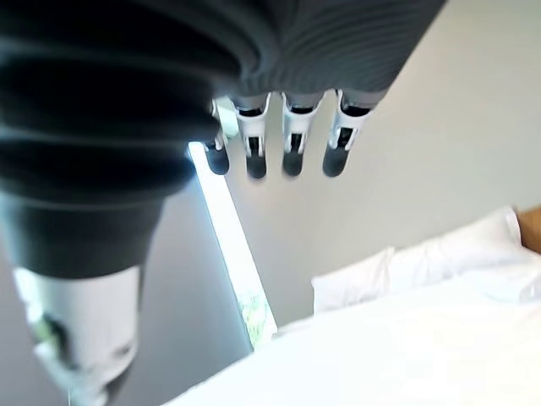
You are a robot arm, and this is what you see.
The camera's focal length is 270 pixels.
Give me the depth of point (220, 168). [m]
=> Roughly 0.207 meters.
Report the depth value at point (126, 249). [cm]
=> Roughly 6.9 centimeters.
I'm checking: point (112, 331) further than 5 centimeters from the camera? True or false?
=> True.
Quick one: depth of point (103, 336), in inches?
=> Roughly 3.4 inches.
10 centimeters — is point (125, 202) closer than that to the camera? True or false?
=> True.
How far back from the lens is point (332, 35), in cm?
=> Roughly 6.4 centimeters.
